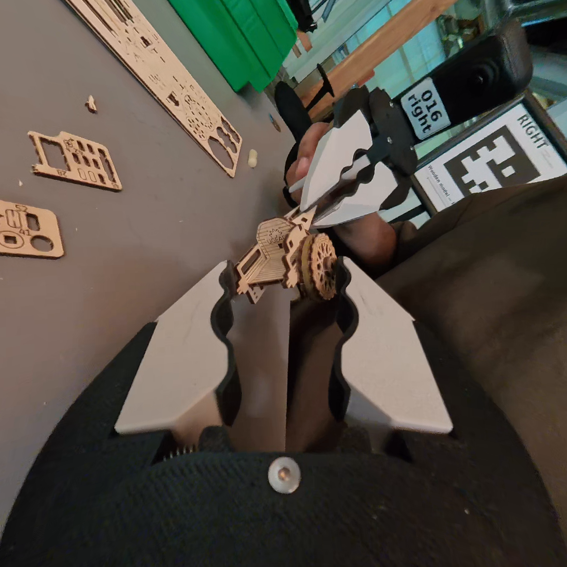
Of the two, the spot at (188, 363) and the spot at (65, 389), which one is farther back? -> the spot at (65, 389)
what depth is the spot at (22, 473) at
Report lengths in meters. Round it. -> 0.08 m
Which has the lower depth value, the spot at (479, 283) or the spot at (226, 114)? -> the spot at (479, 283)
What's the camera's distance to the spot at (282, 27) in meters? Round it. -> 0.32 m
